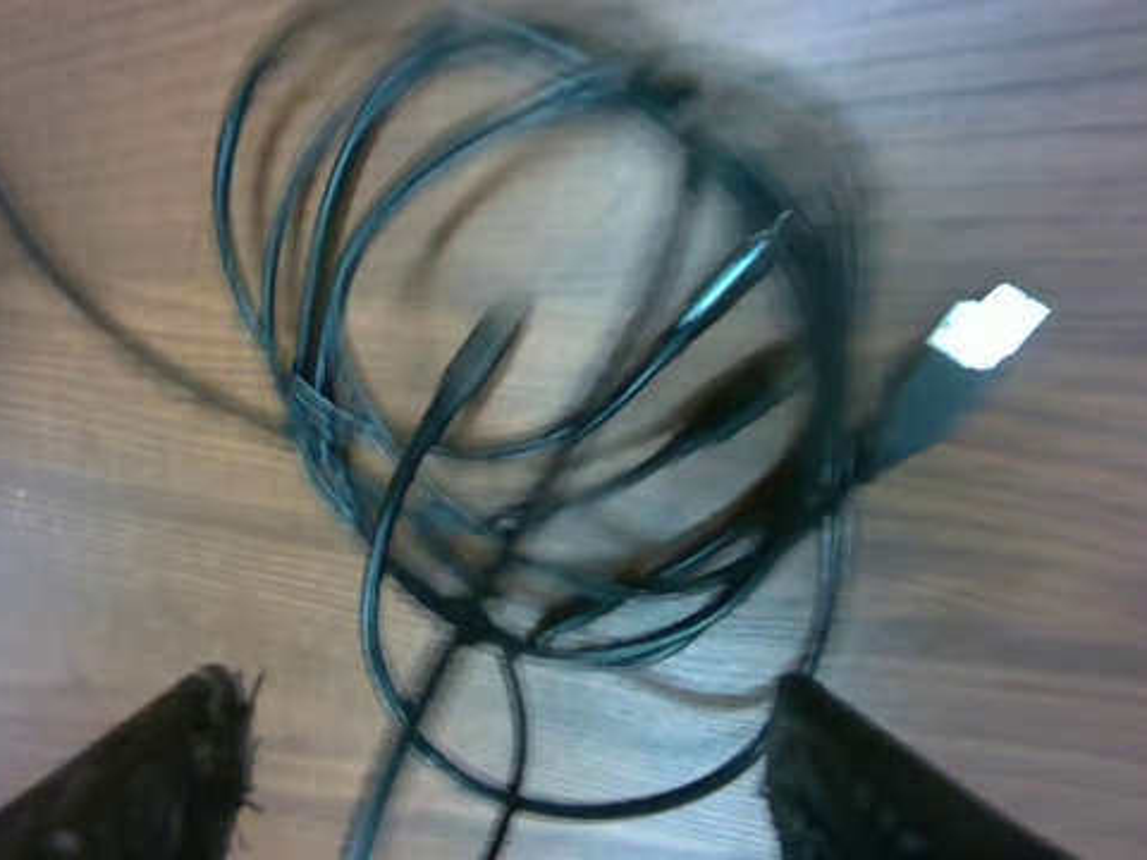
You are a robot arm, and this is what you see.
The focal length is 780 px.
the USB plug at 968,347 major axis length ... 51 mm
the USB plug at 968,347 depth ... 174 mm
